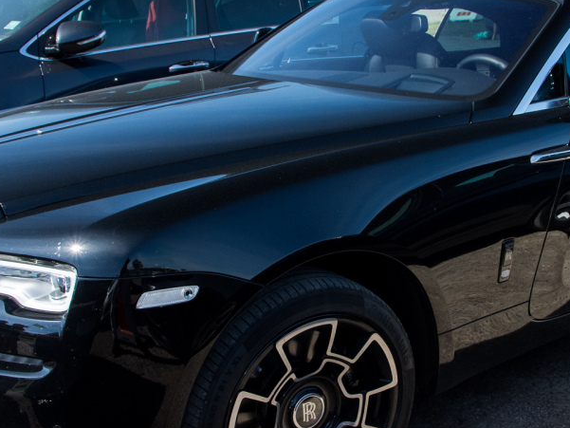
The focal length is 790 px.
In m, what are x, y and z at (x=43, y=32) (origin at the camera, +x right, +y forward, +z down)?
(-1.36, 4.55, -1.02)

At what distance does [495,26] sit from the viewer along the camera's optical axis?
9.46 feet

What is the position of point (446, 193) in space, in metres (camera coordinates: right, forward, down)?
(0.49, 2.36, -0.06)

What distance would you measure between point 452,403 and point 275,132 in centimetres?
135

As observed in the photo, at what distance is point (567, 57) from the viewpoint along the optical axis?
109 inches

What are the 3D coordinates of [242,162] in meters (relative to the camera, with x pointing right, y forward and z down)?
(-0.11, 2.17, -0.14)

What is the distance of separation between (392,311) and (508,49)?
1.09 m

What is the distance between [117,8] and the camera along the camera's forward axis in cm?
479

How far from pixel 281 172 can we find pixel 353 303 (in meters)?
0.41

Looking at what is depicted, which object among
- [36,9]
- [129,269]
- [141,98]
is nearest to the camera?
[129,269]

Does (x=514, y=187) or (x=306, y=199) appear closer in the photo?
(x=306, y=199)

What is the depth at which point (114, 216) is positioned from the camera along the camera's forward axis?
192 centimetres

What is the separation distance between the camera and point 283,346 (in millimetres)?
2085

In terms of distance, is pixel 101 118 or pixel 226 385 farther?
pixel 101 118

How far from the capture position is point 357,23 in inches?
130

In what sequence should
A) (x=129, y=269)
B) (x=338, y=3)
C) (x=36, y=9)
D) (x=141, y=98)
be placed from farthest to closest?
(x=36, y=9), (x=338, y=3), (x=141, y=98), (x=129, y=269)

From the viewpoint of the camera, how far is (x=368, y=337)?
2.25 meters

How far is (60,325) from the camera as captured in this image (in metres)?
1.84

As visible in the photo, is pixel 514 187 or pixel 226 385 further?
pixel 514 187

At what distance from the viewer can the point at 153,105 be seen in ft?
9.00

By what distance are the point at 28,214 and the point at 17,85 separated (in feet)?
8.64

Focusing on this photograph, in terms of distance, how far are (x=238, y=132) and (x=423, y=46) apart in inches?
39.0

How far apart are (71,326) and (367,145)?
993mm
